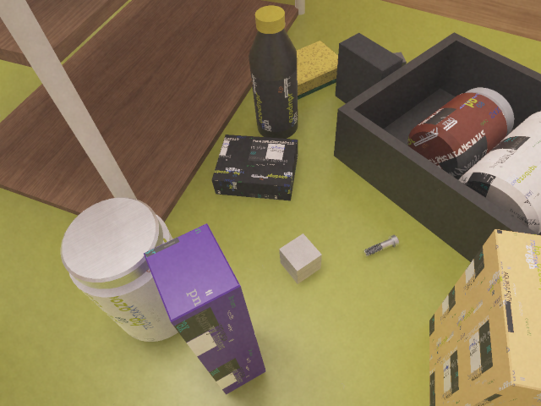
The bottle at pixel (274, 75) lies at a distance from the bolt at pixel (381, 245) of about 21.2 cm.
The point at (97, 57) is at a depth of 63.7 cm.
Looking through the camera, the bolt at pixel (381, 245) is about 41.7 cm away.
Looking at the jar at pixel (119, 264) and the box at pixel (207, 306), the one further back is the jar.
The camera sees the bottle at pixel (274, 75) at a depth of 44.5 cm.
